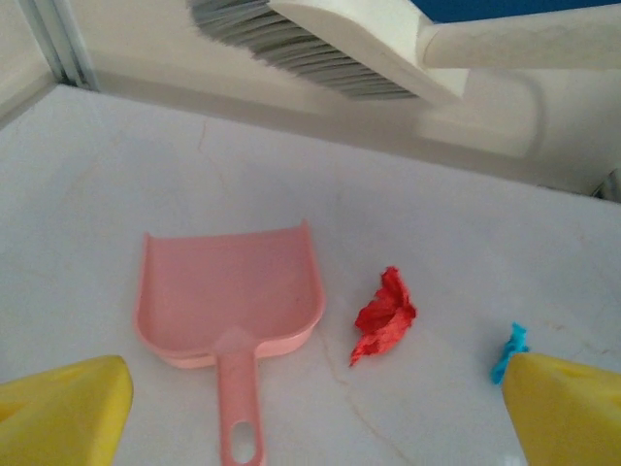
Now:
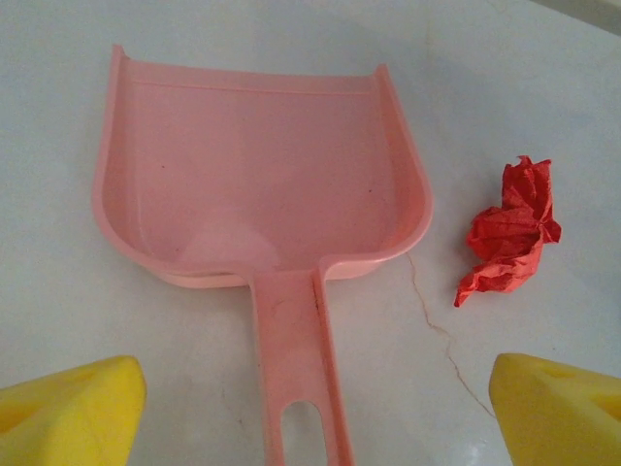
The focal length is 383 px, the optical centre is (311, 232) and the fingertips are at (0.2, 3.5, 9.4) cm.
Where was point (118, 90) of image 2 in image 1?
[147, 258]
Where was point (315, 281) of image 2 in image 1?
[253, 353]
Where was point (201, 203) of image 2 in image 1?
[193, 315]
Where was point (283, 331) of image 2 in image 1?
[234, 384]
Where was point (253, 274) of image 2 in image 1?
[219, 353]
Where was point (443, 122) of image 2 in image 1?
[347, 249]
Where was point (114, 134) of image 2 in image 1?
[145, 283]
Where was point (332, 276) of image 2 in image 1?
[268, 352]
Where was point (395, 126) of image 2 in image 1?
[310, 257]
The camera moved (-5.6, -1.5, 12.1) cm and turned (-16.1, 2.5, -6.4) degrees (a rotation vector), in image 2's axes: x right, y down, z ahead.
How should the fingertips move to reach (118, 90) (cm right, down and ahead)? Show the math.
Same point in image 1: (147, 258)
Lens distortion: small
With the camera's turn undone = (147, 258) rotated by (16.1, -2.5, 6.4) degrees = (126, 128)
Parallax in y = 128 - 90 = 38 px
Pixels from centre = 128 - 232 = -104 px
Depth = (focal length × move down - pixels from centre × move ahead) / parallax = (383 × (-1.5) - (-104) × 12.1) / 38 = (-574.5 - (-1258.4)) / 38 = 683.9 / 38 = 18.0 cm
Right of the camera = (x - centre x) × depth / focal length = (118 - 311) × 18.0 / 383 = -9.1 cm
Down from the camera = (y - centre y) × depth / focal length = (90 - 232) × 18.0 / 383 = -6.7 cm
Offset = (right, down, depth) - fingertips = (-9.1, -6.7, 18.0) - (0.2, 3.5, 9.4) = (-9.3, -10.2, 8.6) cm
Between the fingers? no
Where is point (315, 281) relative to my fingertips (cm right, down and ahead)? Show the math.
Same point in image 1: (253, 353)
Lens distortion: small
With the camera's turn undone = (253, 353) rotated by (16.1, -2.5, 6.4) degrees = (232, 235)
Parallax in x = 232 - 315 = -83 px
Pixels from centre = 232 - 311 = -79 px
Depth = (focal length × move right - pixels from centre × move ahead) / parallax = (383 × (-5.6) - (-79) × 12.1) / (-83) = (-2144.8 - (-955.9)) / (-83) = -1188.9 / (-83) = 14.3 cm
Right of the camera = (x - centre x) × depth / focal length = (315 - 311) × 14.3 / 383 = 0.1 cm
Down from the camera = (y - centre y) × depth / focal length = (281 - 232) × 14.3 / 383 = 1.8 cm
Offset = (right, down, depth) - fingertips = (0.1, 1.8, 14.3) - (0.2, 3.5, 9.4) = (-0.1, -1.7, 4.9) cm
Between the fingers? no
